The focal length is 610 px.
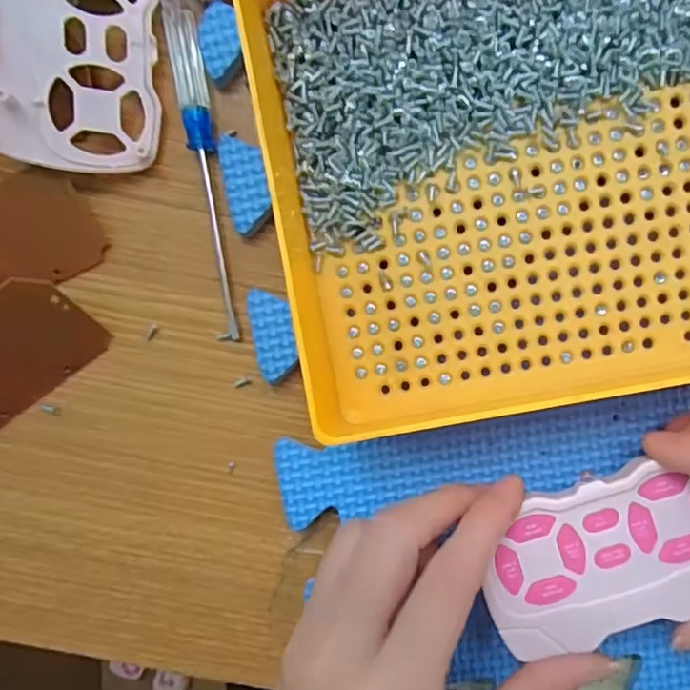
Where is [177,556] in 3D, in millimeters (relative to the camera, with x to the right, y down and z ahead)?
(-63, 85, 250)

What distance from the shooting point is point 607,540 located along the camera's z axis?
0.183 meters

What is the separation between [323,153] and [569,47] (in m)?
0.087

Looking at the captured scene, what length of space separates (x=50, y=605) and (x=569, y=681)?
7.93 inches

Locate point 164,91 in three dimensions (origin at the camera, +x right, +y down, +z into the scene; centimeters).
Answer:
(-6.2, -9.1, 24.6)

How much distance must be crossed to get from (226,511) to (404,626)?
10.0 cm

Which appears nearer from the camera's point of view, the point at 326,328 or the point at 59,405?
the point at 326,328

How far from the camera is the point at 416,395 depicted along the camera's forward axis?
0.207 meters

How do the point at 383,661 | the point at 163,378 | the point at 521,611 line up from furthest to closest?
the point at 163,378, the point at 521,611, the point at 383,661

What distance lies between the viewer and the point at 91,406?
0.255 metres

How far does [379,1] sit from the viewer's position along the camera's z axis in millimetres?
202

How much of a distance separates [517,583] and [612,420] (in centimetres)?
6.7

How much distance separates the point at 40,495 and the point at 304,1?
0.675 feet

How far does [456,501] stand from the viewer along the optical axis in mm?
187

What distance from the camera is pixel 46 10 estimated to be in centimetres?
23.8

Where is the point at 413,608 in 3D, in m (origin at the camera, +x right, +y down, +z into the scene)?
(0.021, 0.077, 0.169)

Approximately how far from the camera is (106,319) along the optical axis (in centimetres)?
25.2

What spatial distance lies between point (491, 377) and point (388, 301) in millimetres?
44

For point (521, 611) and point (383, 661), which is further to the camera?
point (521, 611)

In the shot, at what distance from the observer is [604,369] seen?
7.60 inches

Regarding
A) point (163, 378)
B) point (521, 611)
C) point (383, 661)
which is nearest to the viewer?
point (383, 661)

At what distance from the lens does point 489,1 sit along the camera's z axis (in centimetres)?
19.7

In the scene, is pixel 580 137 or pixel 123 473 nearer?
pixel 580 137
